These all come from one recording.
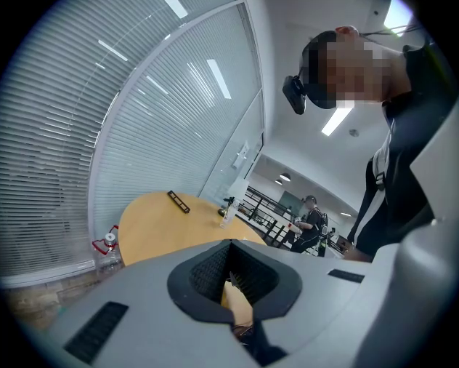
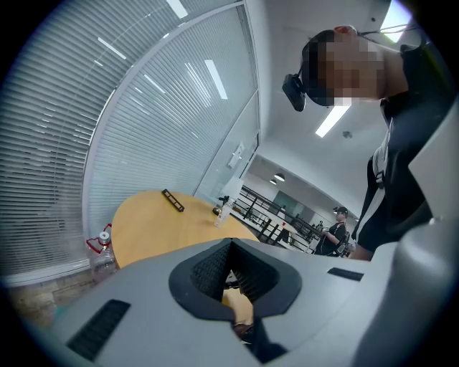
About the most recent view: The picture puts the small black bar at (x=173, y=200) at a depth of 71.2 cm.
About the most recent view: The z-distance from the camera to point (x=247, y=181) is 526.7 cm.
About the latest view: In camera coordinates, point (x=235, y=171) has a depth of 232.4 cm.
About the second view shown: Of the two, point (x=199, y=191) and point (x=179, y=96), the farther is point (x=199, y=191).
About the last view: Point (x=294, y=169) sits 299.6 cm from the camera.
